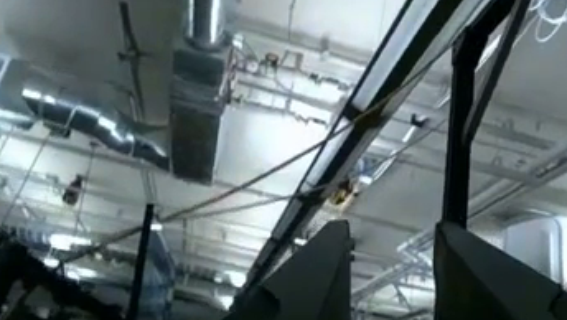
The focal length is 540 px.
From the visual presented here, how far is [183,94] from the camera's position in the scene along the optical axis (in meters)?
2.740

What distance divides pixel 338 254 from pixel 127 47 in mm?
2833

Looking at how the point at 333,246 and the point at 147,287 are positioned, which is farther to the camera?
the point at 147,287

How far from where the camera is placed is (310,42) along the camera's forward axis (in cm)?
235.1

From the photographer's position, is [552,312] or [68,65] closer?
[552,312]

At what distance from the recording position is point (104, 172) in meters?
4.148

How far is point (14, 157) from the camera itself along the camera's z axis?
13.783 feet

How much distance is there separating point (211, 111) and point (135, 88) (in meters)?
0.559

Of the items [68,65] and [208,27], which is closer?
[208,27]

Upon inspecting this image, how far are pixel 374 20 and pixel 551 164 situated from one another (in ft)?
4.507

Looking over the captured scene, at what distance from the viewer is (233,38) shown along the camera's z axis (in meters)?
2.441

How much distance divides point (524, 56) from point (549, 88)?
246 millimetres

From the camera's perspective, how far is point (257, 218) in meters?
4.433

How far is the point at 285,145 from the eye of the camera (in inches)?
128.20

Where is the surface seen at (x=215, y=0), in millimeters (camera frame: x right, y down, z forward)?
(-259, -618, 2107)

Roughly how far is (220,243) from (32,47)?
240.8 centimetres

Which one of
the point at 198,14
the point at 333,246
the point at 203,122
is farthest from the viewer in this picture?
the point at 203,122

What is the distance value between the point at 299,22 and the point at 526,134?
1.330 metres

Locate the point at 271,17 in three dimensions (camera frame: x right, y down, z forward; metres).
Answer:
(-0.046, -0.602, 2.268)

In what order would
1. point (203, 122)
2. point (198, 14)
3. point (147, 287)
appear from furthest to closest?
point (203, 122), point (198, 14), point (147, 287)

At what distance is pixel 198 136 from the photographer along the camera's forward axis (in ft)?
10.107

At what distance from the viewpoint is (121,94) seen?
3192 millimetres

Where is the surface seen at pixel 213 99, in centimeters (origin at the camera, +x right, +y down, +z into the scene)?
(-33.9, -30.1, 272.0)
